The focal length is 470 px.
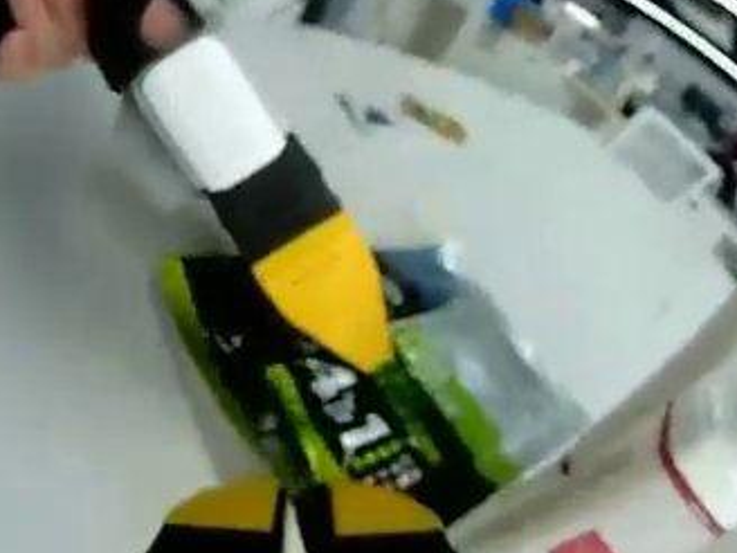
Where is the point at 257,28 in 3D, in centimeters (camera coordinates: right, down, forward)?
(-10.0, -23.8, 40.4)

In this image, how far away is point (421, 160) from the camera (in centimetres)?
32.9

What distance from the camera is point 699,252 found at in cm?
71.2

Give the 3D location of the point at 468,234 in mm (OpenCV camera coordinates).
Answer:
(60, -24, 280)

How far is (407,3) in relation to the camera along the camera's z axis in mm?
3006

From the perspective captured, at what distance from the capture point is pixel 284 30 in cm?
43.2

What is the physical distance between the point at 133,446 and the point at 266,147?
0.272 feet

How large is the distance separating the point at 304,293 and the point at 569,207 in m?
0.383

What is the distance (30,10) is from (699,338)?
0.695 feet

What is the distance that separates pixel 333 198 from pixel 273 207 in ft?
0.051

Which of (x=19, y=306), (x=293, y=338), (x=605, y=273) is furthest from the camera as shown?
(x=605, y=273)

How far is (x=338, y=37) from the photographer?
50.4cm

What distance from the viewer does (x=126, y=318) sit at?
133 mm

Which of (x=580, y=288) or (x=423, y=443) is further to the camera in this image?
(x=580, y=288)

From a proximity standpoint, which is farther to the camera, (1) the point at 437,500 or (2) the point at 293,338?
(2) the point at 293,338

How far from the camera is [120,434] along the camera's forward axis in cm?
10.8

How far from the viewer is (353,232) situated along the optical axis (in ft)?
0.395

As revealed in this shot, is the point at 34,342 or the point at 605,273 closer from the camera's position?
the point at 34,342

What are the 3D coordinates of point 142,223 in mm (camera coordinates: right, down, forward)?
(-84, -20, 163)

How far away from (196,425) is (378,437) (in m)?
0.057

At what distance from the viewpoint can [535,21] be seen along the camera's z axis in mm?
2490

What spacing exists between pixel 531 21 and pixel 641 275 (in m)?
2.677

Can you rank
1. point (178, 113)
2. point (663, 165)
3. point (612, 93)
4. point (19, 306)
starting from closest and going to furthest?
point (178, 113) → point (19, 306) → point (663, 165) → point (612, 93)
